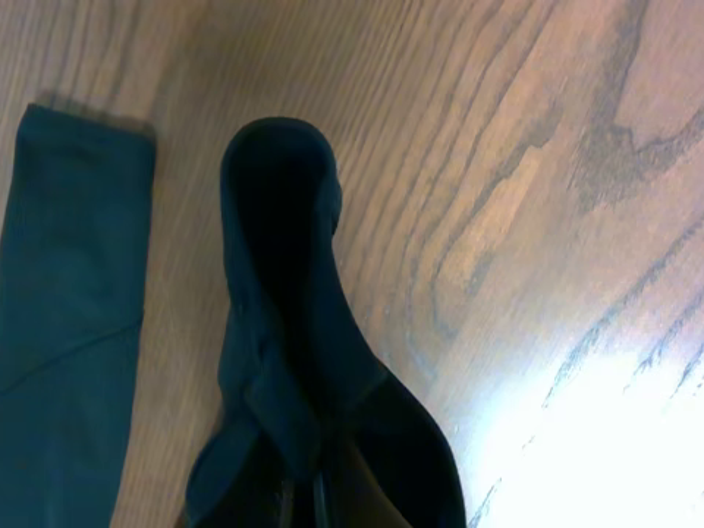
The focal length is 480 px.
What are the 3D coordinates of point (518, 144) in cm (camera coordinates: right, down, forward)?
(7.5, -5.5, 22.5)

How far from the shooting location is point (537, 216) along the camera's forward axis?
0.741ft

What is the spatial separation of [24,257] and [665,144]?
1.136 ft

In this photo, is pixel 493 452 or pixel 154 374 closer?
pixel 493 452

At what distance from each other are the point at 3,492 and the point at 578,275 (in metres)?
0.370

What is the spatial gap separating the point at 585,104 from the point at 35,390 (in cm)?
34.4

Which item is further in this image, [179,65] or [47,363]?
[47,363]

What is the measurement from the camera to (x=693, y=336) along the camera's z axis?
219mm

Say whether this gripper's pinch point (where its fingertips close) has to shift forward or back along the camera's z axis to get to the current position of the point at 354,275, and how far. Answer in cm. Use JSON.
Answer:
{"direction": "forward", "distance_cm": 14.8}

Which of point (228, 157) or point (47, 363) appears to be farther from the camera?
point (47, 363)

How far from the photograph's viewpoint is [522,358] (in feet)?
0.759

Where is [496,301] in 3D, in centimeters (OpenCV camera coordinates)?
(6.7, 1.8, 23.1)

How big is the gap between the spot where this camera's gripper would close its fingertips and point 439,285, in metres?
0.152

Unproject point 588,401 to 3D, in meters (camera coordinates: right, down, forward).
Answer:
(0.107, 0.063, 0.228)

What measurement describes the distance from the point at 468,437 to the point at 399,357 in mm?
51

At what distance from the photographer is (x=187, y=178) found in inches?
10.02

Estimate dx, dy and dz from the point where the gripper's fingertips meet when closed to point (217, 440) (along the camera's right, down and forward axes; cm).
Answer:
(-6.6, 6.5, 16.8)

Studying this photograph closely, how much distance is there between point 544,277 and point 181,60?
0.217 m

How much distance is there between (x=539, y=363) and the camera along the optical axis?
0.756 ft

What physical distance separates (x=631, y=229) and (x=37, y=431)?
13.80 inches

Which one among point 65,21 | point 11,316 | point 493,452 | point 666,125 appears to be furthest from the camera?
point 11,316

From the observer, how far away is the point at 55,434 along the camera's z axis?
0.282 meters

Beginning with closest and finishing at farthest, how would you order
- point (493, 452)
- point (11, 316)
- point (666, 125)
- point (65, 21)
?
point (666, 125) < point (493, 452) < point (65, 21) < point (11, 316)

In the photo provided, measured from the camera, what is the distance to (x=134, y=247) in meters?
0.263

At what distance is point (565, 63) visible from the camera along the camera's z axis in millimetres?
219

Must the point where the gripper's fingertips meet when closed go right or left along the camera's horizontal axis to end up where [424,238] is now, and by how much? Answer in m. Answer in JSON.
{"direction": "right", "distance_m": 0.044}

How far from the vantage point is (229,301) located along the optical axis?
25.5 cm
